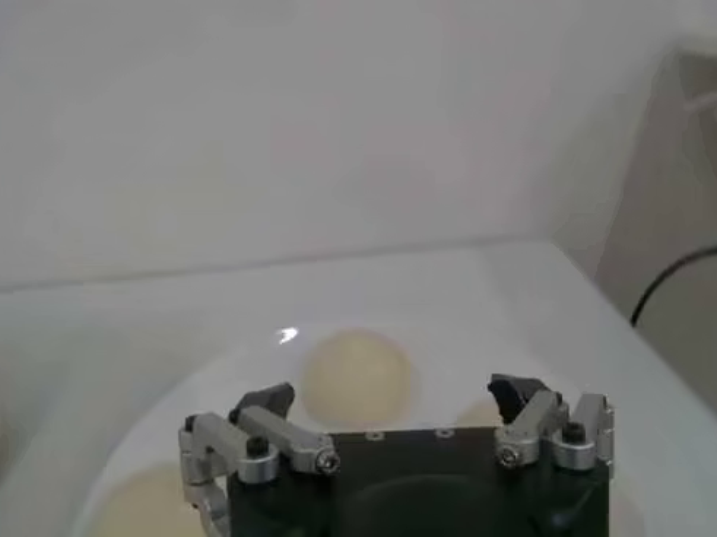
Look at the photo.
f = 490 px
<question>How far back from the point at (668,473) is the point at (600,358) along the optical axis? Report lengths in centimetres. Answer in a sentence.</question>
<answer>The point at (600,358) is farther by 10.1 cm.</answer>
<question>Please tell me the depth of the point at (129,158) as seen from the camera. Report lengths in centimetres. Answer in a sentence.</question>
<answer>The point at (129,158) sits about 51.0 cm away.</answer>
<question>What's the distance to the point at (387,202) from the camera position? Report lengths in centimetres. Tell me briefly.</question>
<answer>About 55.3 cm from the camera.</answer>
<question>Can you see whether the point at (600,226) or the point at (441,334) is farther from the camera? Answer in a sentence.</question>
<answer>The point at (600,226) sits farther back.</answer>
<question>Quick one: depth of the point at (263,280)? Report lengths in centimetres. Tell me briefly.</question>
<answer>About 55.6 cm.</answer>
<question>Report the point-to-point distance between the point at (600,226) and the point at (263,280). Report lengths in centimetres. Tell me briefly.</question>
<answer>roughly 41.4 cm</answer>
